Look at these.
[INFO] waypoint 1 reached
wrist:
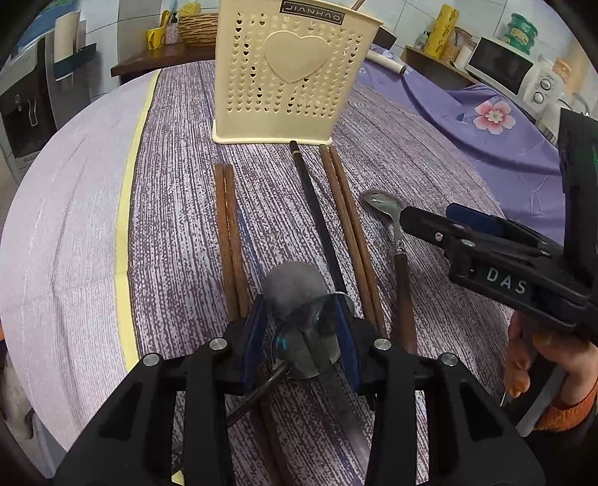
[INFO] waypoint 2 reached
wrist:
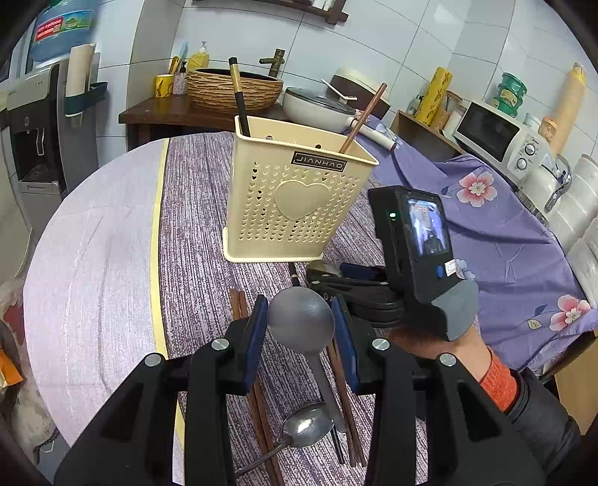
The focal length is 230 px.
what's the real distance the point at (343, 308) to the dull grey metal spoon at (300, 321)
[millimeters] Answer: 26
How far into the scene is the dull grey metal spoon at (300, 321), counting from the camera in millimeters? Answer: 116
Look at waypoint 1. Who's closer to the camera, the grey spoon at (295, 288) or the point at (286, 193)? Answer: grey spoon at (295, 288)
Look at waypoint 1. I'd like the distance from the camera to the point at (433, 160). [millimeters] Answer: 306
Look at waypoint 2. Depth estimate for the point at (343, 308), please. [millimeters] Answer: 102
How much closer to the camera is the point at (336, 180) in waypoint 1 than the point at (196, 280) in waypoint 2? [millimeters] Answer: 31
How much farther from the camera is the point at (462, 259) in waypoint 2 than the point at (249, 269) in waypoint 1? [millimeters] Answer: 458
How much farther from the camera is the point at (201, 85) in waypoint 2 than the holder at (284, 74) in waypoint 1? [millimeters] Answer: 427
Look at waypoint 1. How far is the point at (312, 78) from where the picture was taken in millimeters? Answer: 171
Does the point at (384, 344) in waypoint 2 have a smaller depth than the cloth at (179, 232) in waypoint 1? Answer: yes
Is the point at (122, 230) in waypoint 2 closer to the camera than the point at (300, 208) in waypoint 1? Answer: no
